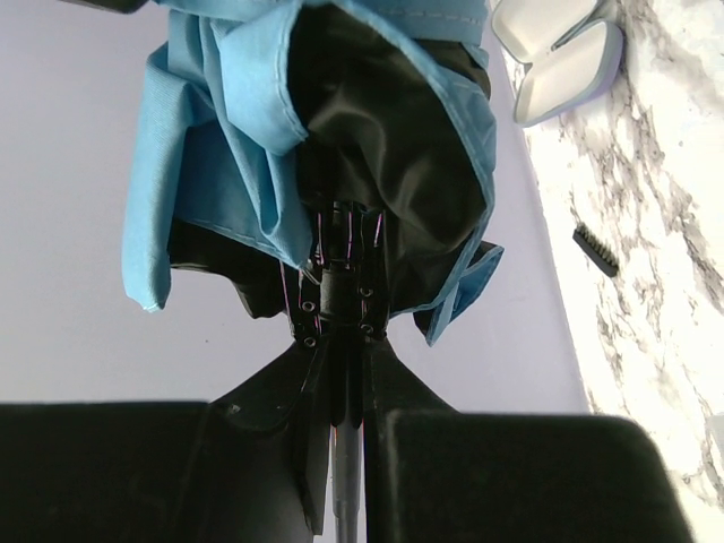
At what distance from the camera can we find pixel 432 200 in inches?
3.26

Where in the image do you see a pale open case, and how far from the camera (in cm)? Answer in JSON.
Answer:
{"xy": [560, 51], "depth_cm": 47.9}

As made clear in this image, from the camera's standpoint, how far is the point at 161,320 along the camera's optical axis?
0.55m

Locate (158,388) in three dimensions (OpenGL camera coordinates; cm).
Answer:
(-25.6, -13.9, -54.7)

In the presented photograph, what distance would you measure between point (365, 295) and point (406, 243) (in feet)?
0.06

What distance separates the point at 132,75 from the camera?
55.1 cm

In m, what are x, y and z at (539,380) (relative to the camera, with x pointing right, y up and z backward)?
(0.249, -0.149, -0.632)

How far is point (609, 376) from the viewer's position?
55.6 centimetres

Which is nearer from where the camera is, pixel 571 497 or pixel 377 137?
pixel 571 497

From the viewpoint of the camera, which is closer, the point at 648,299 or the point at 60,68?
the point at 648,299

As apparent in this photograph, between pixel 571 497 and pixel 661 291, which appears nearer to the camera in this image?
pixel 571 497

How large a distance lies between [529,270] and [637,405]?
0.22 metres

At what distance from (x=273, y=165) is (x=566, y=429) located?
71mm

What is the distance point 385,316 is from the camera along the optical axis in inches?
4.28

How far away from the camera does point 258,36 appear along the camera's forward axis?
0.239 ft

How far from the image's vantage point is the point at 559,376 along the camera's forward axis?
24.96 inches

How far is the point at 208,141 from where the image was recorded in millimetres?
88

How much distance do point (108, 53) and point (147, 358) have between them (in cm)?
38.3
